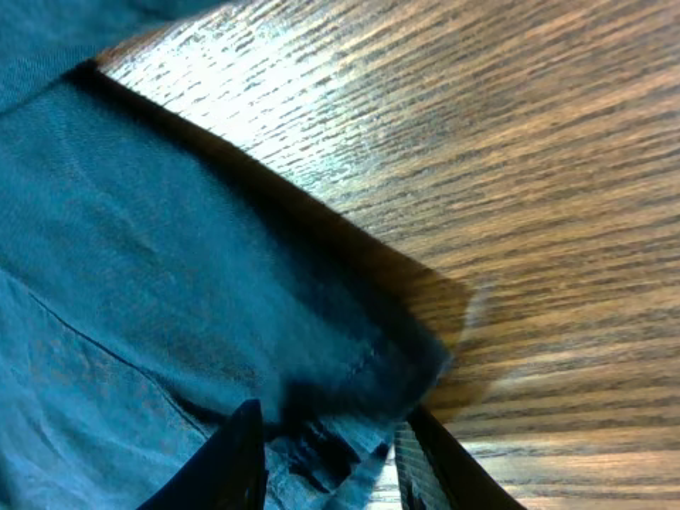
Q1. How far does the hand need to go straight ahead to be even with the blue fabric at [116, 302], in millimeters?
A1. 18 millimeters.

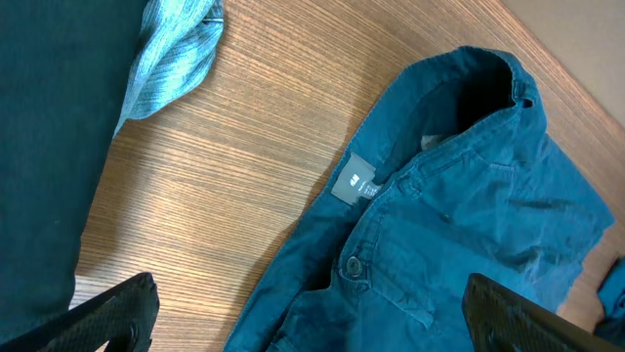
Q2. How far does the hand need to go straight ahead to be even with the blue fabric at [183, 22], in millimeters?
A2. 124 millimeters.

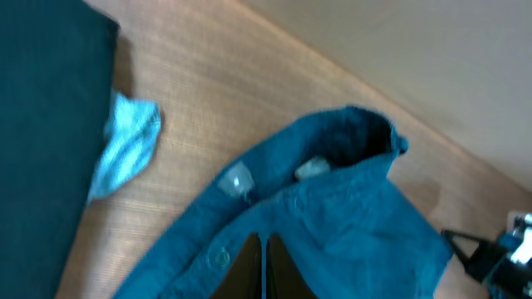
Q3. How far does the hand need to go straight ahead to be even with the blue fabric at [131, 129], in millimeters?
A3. 130 millimeters.

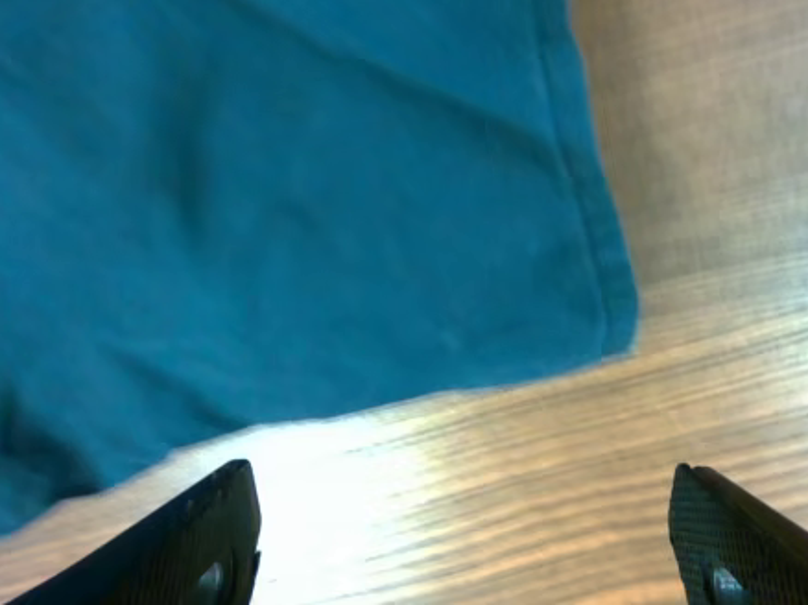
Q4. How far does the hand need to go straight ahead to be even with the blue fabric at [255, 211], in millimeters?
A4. 108 millimeters.

